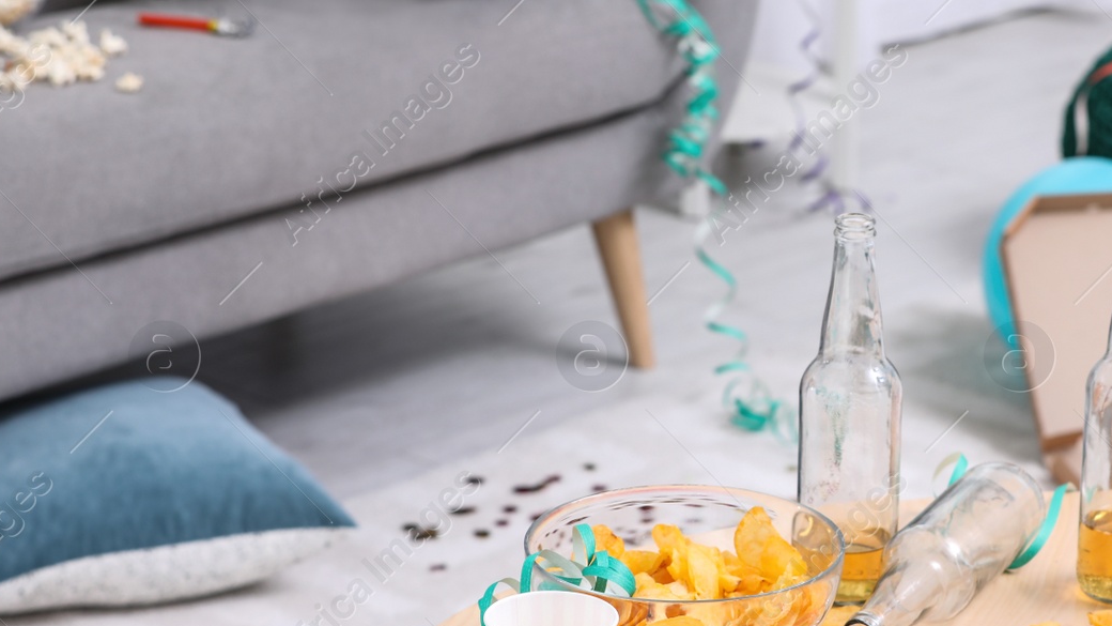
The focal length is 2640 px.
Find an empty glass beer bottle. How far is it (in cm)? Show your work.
Pixel: (854, 413)
Opposite edges: (851, 214), (858, 601)
Span in pixels = √((858 - 851)² + (601 - 214)²) = 387 px
Actual span ≈ 23.1 cm
Depth = focal length × actual span / span in pixels = 2640 × 23.1 / 387 = 157.6 cm
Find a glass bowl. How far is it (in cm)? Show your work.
Pixel: (700, 622)
Opposite edges: (526, 547), (823, 615)
Span in pixels = √((823 - 526)² + (615 - 547)²) = 305 px
Actual span ≈ 16.7 cm
Depth = focal length × actual span / span in pixels = 2640 × 16.7 / 305 = 144.6 cm
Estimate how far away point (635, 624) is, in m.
1.439
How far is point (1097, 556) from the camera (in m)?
1.570
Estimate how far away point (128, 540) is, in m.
2.266
